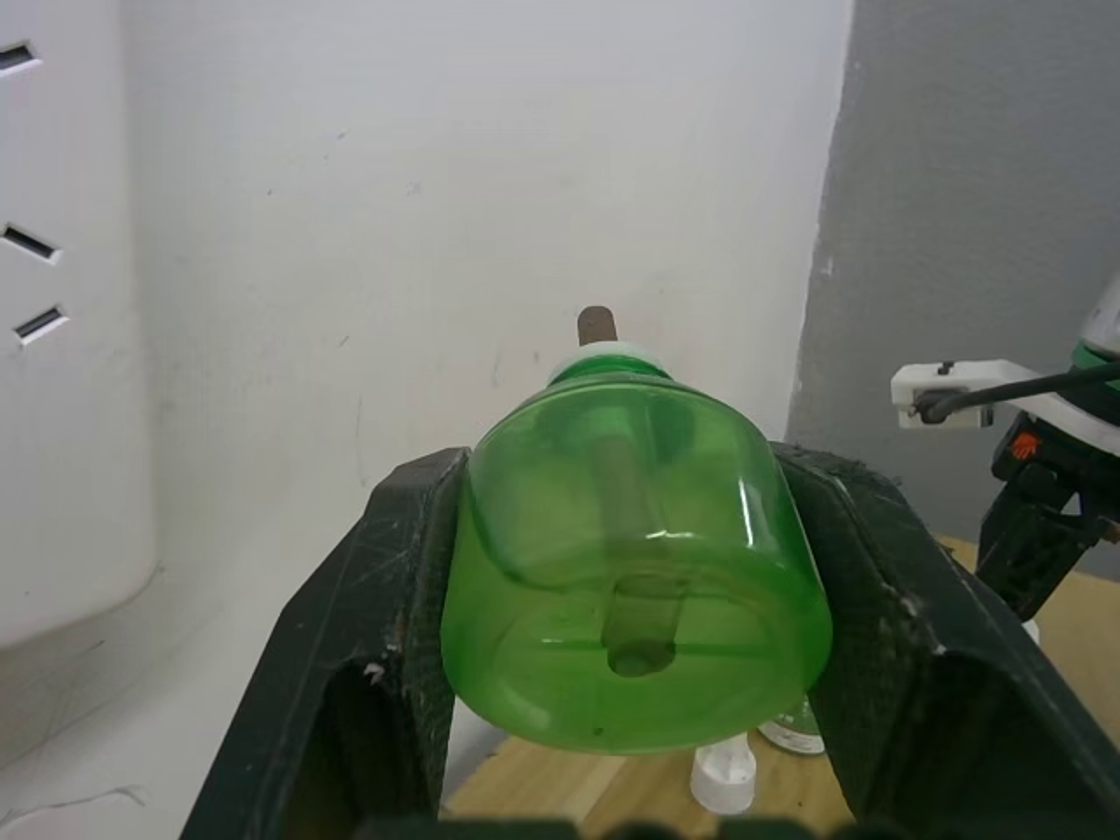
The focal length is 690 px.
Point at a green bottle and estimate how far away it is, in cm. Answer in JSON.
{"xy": [636, 608], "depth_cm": 6.8}
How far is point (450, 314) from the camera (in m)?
0.295
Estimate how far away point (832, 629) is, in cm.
7.2
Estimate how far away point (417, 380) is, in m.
0.288
